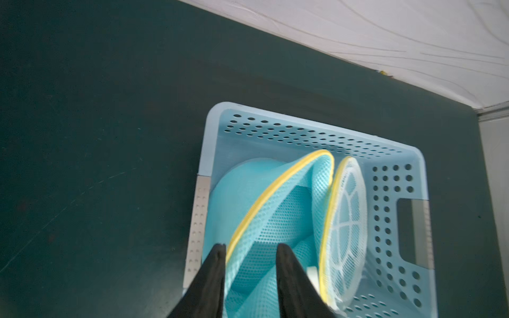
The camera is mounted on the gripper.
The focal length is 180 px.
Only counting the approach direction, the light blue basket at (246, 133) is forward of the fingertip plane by 14.6 cm.
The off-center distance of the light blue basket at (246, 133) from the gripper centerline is 0.6 cm left.
